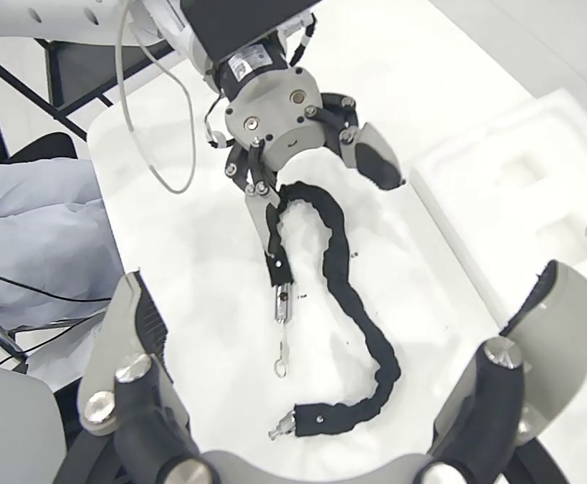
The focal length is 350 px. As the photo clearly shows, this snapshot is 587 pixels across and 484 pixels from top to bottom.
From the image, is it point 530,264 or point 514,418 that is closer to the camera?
point 514,418

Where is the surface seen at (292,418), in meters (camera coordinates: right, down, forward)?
(-0.003, 0.197, 0.378)

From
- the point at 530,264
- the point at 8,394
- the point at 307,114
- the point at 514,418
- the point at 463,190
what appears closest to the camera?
the point at 514,418

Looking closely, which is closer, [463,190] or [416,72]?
[463,190]

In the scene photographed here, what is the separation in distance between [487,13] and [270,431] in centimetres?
158.3

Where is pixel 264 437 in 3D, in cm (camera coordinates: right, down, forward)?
(-3.4, 22.0, 38.3)

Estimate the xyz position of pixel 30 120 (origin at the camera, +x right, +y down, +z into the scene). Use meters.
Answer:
(-1.347, -0.623, 1.831)

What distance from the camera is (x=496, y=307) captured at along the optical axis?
1.103 feet

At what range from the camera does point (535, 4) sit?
1173 mm

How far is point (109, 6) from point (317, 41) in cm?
35.6

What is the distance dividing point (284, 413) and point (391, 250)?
229 mm

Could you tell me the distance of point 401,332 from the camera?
1.241 feet

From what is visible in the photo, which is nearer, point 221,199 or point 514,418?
point 514,418

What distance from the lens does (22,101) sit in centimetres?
190.6

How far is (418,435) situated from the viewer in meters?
0.338

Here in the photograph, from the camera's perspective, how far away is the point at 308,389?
1.271 ft

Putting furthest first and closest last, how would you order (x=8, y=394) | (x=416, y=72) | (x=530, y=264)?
(x=416, y=72) → (x=8, y=394) → (x=530, y=264)

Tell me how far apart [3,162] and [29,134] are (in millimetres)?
1095

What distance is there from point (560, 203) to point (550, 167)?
45 millimetres

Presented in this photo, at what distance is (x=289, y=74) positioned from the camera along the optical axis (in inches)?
10.35

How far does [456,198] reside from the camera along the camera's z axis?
0.371m

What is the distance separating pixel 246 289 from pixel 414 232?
0.225 m

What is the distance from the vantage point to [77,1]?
28.1cm
